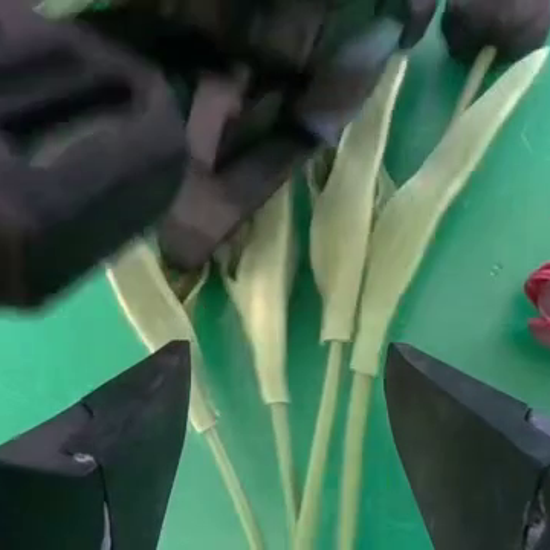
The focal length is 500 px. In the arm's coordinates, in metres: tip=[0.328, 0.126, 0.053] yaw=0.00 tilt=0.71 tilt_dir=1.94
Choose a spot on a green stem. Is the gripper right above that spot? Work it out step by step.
Green stem: pixel (359, 396)
Going straight down, the gripper lands at: (330, 389)
Offset right in the image ~ 0.010 m
Offset up in the image ~ -0.003 m
Image right, in the arm's axes = (cos(yaw), sin(yaw)) = (cos(0.00), sin(0.00)) = (1.000, 0.000)
Image up, in the arm's axes = (-sin(yaw), cos(yaw)) = (0.000, 1.000)
Move = offset right * image right + offset up * image up = 0.010 * (1.000, 0.000) + (-0.003) * (0.000, 1.000) = (0.010, -0.003) m
New position = tip + move = (0.328, 0.126) + (0.010, -0.003) = (0.338, 0.123) m
Distance to move = sqrt(0.010**2 + (-0.003)**2) = 0.010 m
Lined up (within 0.02 m)? 0.010 < 0.02, so yes
